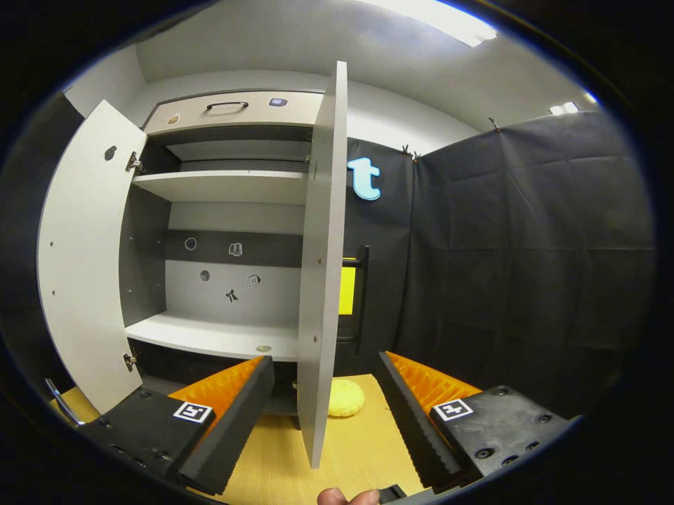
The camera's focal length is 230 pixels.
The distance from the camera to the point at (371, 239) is 120 cm.
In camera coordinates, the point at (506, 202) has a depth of 72 cm.
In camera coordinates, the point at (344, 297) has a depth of 113 cm.
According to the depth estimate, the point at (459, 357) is 81 cm from the camera.
